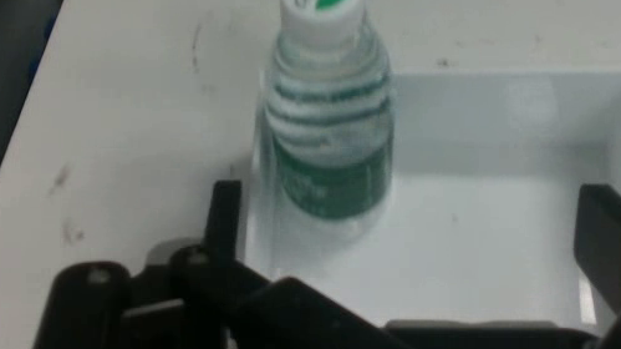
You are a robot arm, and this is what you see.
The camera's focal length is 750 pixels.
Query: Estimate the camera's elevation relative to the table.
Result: 16.0 inches
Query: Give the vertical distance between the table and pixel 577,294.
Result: 0.0 inches
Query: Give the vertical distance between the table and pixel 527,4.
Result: 0.0 inches
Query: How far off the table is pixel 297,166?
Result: 3.4 inches
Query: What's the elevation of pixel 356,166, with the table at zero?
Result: 3.5 inches
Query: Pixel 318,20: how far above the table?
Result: 7.3 inches
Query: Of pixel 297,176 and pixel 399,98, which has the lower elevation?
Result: Pixel 399,98
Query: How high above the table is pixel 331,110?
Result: 5.1 inches
